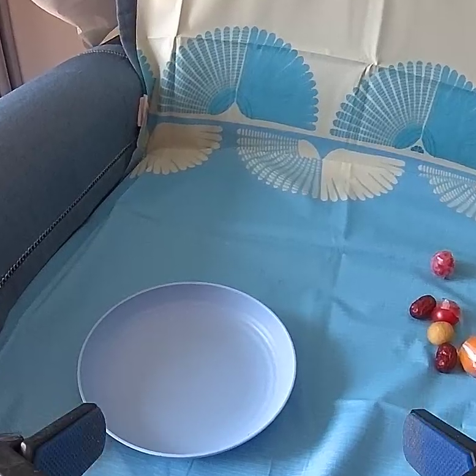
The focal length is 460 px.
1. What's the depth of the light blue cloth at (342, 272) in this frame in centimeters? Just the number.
54.0
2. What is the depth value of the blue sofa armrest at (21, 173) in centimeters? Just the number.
47.1
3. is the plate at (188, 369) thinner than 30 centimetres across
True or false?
True
